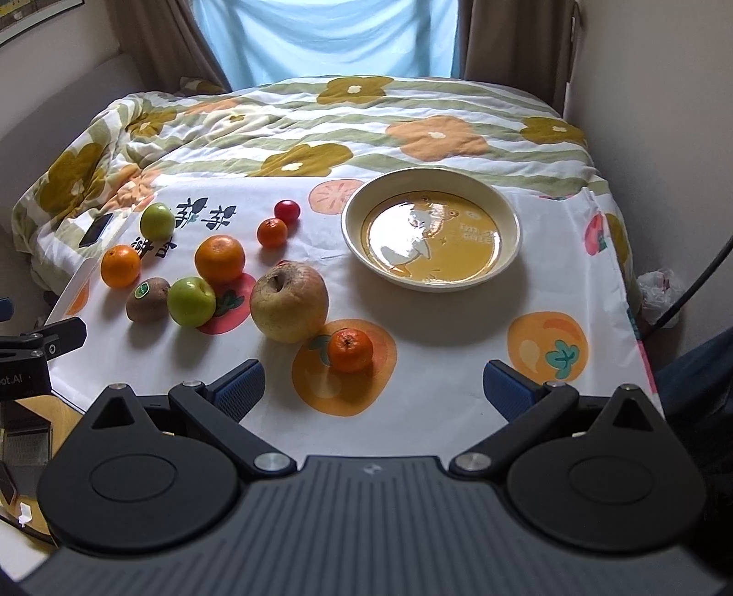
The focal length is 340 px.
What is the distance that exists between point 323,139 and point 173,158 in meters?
0.551

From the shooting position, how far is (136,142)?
0.973 meters

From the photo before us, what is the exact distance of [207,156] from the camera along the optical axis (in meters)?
0.954

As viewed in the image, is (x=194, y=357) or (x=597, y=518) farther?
(x=194, y=357)

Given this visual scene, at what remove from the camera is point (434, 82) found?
3.689 ft

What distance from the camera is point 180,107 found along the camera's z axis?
1.169 metres

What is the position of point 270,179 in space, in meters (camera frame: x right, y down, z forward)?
(-0.153, -0.157, 0.496)

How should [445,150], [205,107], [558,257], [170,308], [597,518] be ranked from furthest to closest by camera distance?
1. [205,107]
2. [445,150]
3. [558,257]
4. [170,308]
5. [597,518]

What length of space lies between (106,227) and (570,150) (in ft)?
4.421

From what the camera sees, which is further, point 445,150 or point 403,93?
point 403,93

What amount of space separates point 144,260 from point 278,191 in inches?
8.70

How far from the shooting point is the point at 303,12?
1.225 metres

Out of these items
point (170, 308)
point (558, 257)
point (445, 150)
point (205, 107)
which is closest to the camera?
point (170, 308)

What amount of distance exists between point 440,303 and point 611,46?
118.8cm

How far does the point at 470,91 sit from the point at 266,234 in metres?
1.060

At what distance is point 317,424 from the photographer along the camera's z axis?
0.264m

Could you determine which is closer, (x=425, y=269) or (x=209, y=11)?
(x=425, y=269)

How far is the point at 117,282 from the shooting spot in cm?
35.1

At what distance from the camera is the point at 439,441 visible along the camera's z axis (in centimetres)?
24.9

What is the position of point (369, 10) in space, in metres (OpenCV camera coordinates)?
(-0.002, -1.247, 1.210)

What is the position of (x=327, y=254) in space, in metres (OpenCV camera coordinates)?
(-0.048, -0.031, 0.384)

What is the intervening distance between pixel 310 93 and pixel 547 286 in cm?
119.3

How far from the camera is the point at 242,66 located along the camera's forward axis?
1.449 metres
